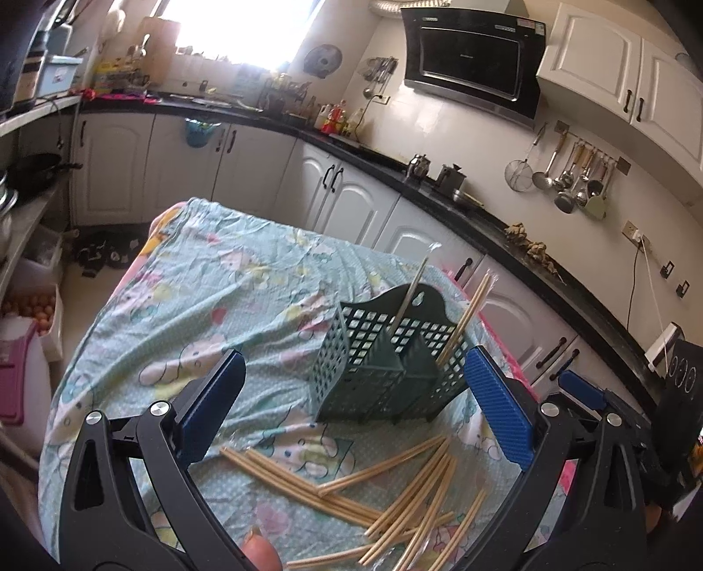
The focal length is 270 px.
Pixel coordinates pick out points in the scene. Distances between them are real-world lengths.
[INFO] spatial distance the point at [495, 210] to the point at [253, 377]: 1.321 metres
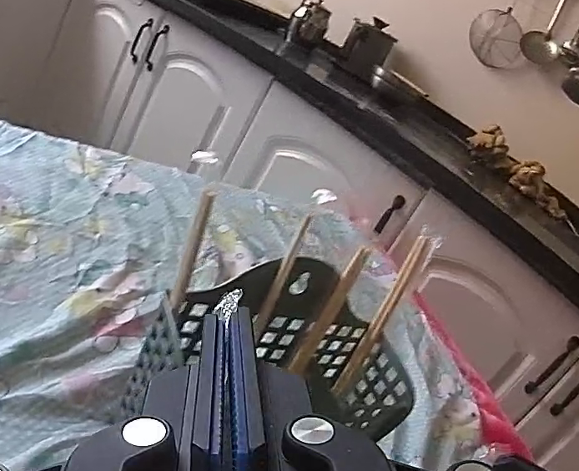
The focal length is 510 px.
[INFO] spatial distance the point at [24, 11] to the point at [227, 293]: 1.386 metres
